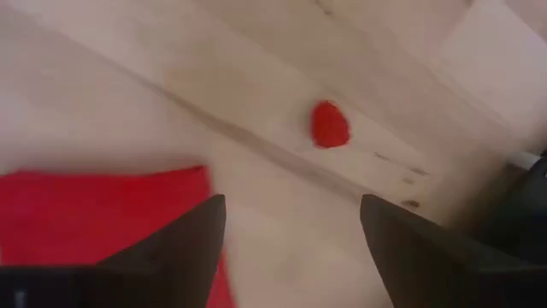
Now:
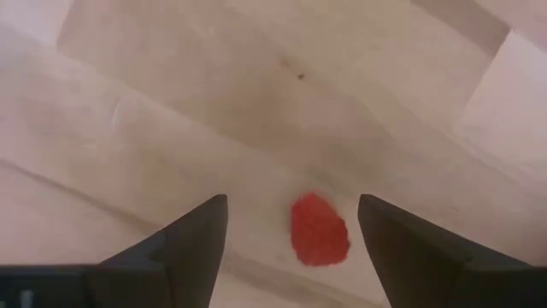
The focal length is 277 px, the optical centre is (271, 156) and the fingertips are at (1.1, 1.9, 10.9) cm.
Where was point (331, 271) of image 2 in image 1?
[335, 156]
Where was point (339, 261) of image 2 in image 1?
[342, 146]
